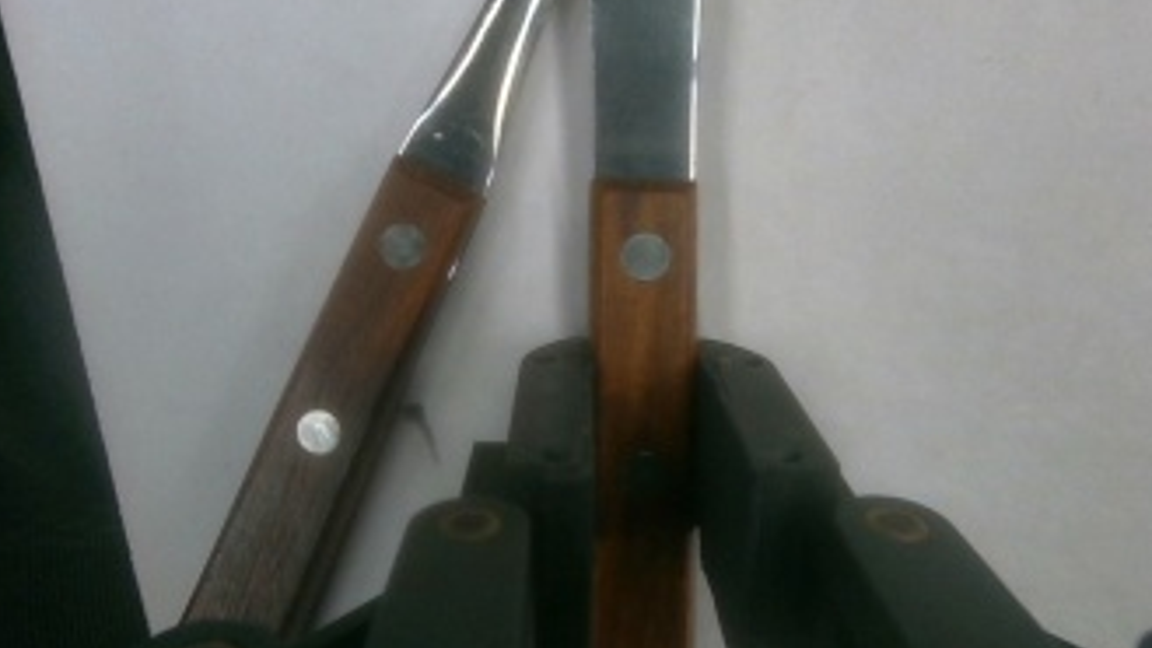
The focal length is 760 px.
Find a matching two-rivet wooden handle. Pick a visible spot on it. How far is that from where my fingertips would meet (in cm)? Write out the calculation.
Where the fingertips would meet: at (632, 409), depth ≈ 11.2 cm
Matching two-rivet wooden handle: at (341, 404), depth ≈ 10.3 cm
Ahead = object depth - fingertip depth = 10.3 - 11.2 = -0.9 cm
Right of the fingertips ≈ -4.0 cm
Down from the fingertips ≈ -0.1 cm
Total distance = √(ahead² + right² + down²) = √((-0.9)² + (-4.0)² + (-0.1)²) = 4.1 cm
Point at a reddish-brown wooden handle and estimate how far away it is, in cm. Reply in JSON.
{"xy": [639, 387], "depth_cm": 8.8}
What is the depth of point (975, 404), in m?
0.11
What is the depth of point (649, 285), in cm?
8.7
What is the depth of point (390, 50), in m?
0.11
